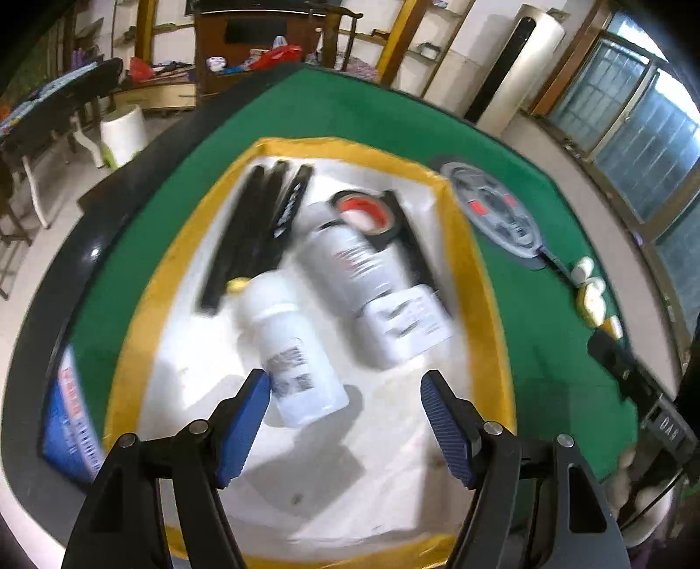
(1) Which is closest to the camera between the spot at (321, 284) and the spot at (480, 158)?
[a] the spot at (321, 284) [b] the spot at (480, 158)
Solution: a
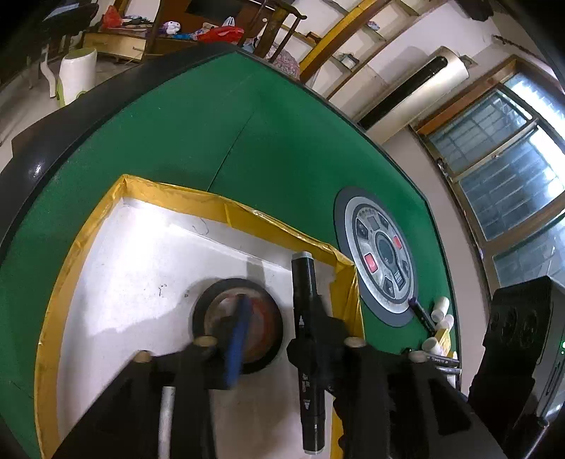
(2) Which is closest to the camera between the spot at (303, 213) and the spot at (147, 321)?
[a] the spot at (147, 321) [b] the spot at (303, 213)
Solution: a
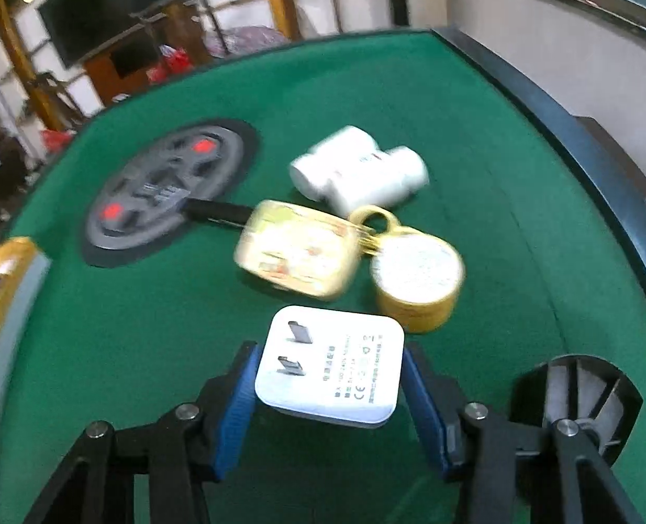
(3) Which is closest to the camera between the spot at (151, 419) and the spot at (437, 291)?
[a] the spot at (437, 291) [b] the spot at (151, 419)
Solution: a
